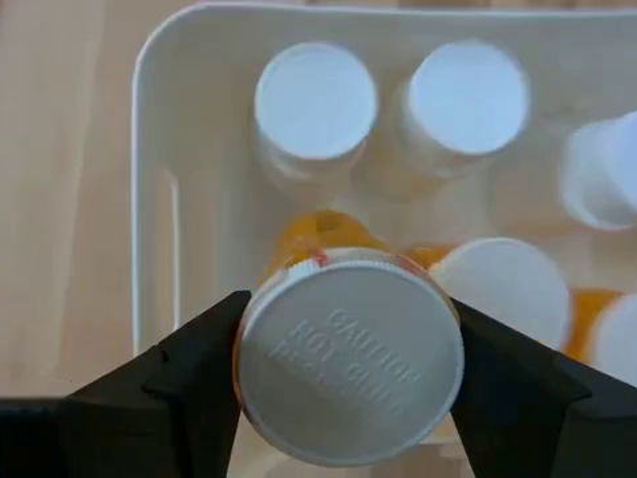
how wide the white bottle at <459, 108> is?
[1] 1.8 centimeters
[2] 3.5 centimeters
[2]
